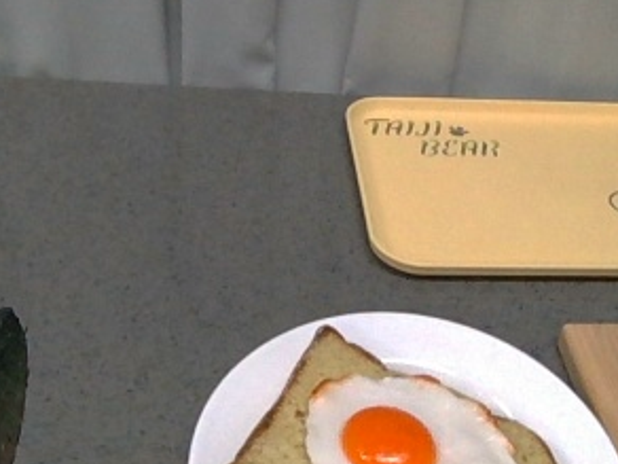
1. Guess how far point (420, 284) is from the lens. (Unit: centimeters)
about 54.6 centimeters
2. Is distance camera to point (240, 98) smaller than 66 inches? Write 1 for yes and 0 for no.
1
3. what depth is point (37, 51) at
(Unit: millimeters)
about 728 millimeters
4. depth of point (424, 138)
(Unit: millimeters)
about 695 millimeters
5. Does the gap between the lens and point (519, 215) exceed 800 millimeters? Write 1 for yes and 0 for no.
0
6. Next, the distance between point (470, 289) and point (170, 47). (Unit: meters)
about 0.357 meters
